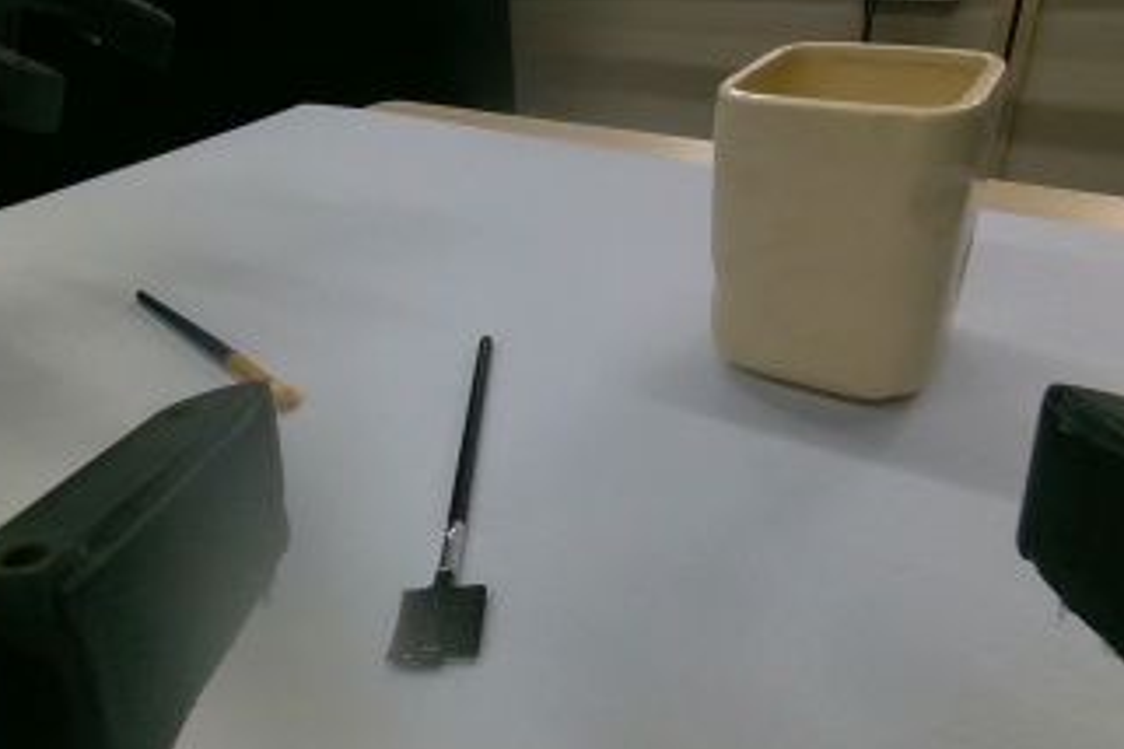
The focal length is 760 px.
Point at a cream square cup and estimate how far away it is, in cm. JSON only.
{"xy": [849, 215], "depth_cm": 24.0}
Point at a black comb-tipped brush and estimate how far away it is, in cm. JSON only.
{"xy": [453, 509], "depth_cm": 25.0}
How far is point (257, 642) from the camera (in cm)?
21.6
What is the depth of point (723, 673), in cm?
19.6
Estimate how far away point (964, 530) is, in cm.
22.9
